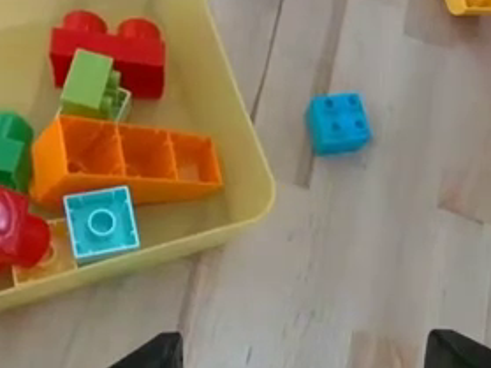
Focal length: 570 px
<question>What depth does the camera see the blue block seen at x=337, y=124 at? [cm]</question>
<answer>It's 35.6 centimetres away.</answer>
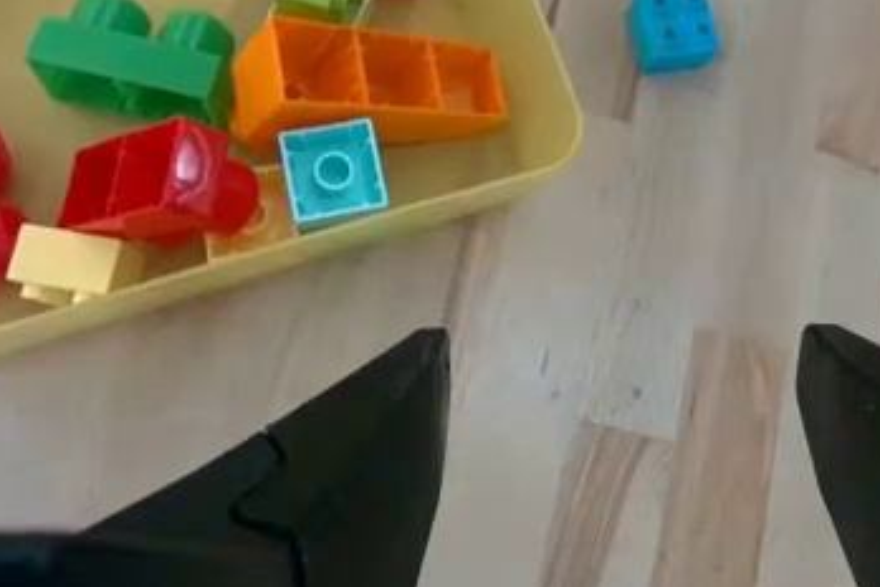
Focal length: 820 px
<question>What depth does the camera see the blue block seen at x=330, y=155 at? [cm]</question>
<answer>It's 28.7 centimetres away.</answer>
